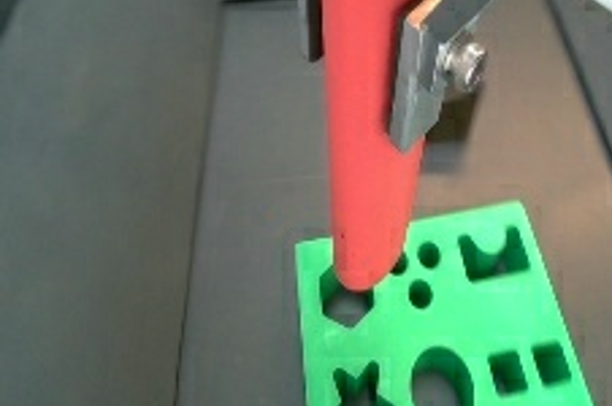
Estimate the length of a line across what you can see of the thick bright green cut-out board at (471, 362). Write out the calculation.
Real size ≈ 22.8 cm
Edge pixels: (307, 374), (574, 355)
Size in pixels = √((574 − 307)² + (374 − 355)²) = 268 px
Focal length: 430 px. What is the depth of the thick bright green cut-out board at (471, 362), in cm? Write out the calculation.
Depth = focal length × real size / size in pixels = 430 × 22.8 / 268 = 36.6 cm
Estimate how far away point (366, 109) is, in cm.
15.2
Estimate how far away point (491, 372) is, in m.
0.387
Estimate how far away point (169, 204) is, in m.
0.454
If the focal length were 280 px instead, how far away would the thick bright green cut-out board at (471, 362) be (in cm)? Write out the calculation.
Depth = focal length × real size / size in pixels = 280 × 22.8 / 268 = 23.8 cm
